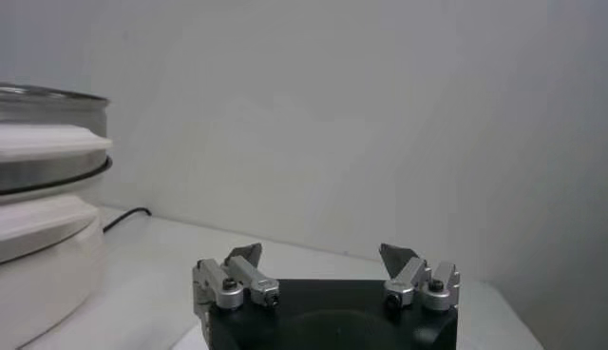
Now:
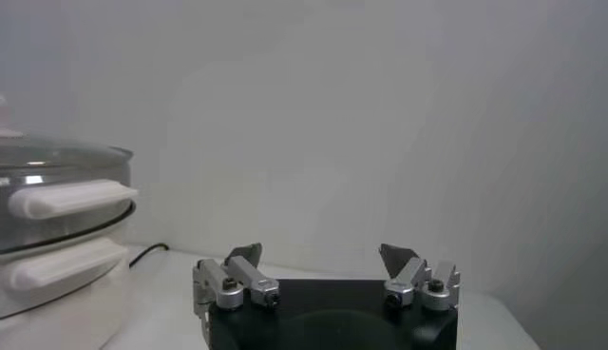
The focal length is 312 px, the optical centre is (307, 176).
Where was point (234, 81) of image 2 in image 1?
[232, 34]
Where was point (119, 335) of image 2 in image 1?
[89, 304]
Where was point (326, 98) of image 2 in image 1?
[333, 61]
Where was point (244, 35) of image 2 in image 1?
out of view
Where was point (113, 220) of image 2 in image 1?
[83, 175]
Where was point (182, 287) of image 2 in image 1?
[163, 256]
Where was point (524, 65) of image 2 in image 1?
[554, 40]
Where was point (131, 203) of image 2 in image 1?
[107, 158]
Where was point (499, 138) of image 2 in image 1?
[516, 119]
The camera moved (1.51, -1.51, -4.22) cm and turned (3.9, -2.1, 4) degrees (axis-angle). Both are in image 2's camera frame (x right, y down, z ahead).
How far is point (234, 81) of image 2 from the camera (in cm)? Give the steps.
Match in image 1: (232, 34)
Lens distortion: small
Corrected for the turn = (232, 34) rotated by (-3.9, 2.1, -4) degrees = (237, 65)
Disparity in y = 65 - 81 = -16 px
Pixels from centre = 65 - 176 = -111 px
Depth = (focal length · move down - pixels from centre · move ahead) / disparity = (312 · (-1.51) - (-111) · (-4.22)) / (-16) = (-471.12 - 468.42) / (-16) = -939.54 / (-16) = 58.7 cm
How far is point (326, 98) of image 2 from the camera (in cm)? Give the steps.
Match in image 1: (333, 61)
Lens distortion: small
Corrected for the turn = (333, 61) rotated by (-3.9, 2.1, -4) degrees = (337, 82)
Disparity in y = 82 - 98 = -16 px
Pixels from centre = 82 - 176 = -94 px
Depth = (focal length · move down - pixels from centre · move ahead) / disparity = (312 · (-1.51) - (-94) · (-4.22)) / (-16) = (-471.12 - 396.68) / (-16) = -867.8 / (-16) = 54.2 cm
